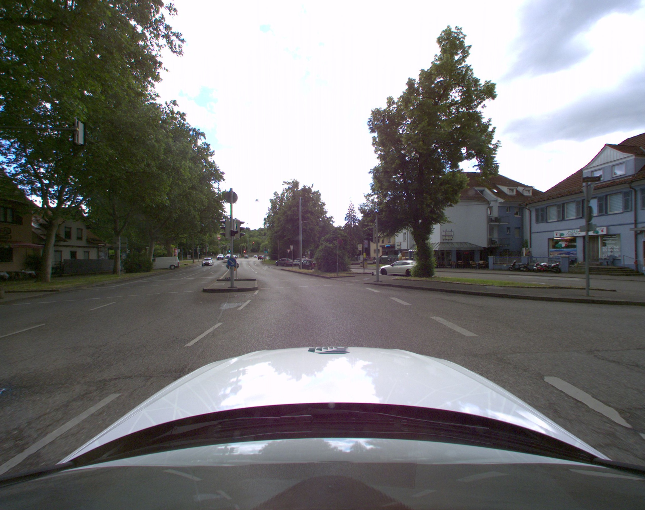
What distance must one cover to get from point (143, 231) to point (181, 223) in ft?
16.1

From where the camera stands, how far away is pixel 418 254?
16.1 metres

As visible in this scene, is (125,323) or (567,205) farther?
(567,205)

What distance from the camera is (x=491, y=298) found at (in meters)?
8.95

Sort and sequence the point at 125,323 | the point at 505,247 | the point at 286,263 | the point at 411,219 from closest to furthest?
the point at 125,323 → the point at 411,219 → the point at 505,247 → the point at 286,263

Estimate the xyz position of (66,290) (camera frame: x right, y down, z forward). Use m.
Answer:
(-13.82, 1.91, 13.48)

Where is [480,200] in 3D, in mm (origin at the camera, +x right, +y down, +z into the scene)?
(20255, -6920, 31267)

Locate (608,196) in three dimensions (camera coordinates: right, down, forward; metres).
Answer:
(24.17, -4.92, 20.48)

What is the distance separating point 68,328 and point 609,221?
33563 mm

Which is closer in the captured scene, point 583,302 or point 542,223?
point 583,302

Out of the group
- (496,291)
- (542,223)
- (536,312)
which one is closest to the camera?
(536,312)

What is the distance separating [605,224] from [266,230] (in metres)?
64.7

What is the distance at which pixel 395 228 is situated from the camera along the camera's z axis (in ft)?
52.4

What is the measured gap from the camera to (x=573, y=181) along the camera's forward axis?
24298 mm

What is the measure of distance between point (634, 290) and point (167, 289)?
885 inches

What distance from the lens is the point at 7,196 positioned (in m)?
18.7

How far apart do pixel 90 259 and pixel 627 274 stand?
173ft

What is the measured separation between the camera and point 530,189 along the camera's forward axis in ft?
112

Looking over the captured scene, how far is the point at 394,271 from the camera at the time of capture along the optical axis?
22505 mm

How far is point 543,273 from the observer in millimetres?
20546

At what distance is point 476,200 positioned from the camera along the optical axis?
3150cm

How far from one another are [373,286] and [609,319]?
8.22 meters

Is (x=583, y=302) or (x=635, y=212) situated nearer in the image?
(x=583, y=302)
